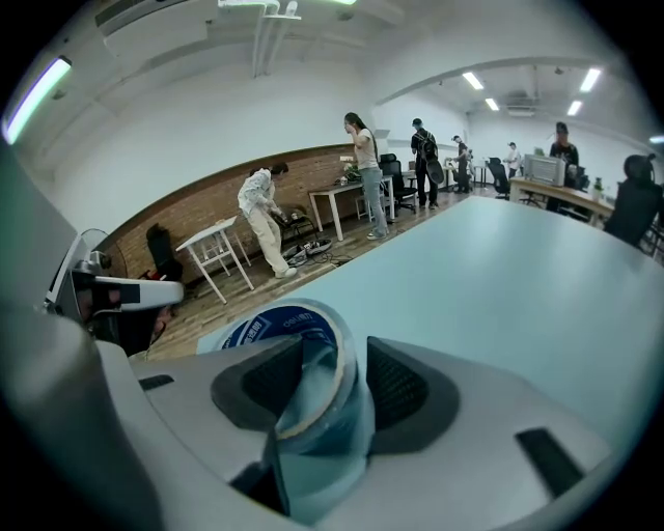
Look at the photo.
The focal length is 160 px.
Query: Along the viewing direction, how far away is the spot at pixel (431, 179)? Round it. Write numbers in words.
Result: Two hundred forty-two centimetres
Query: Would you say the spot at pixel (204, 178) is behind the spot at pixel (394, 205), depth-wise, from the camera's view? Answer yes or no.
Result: No
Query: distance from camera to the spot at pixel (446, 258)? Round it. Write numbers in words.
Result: Eighteen centimetres
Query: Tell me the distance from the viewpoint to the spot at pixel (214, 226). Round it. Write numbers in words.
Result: One hundred fifty-two centimetres
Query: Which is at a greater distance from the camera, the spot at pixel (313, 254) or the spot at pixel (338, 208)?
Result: The spot at pixel (338, 208)
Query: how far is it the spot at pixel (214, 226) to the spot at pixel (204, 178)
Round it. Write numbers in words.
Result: Eighty-five centimetres
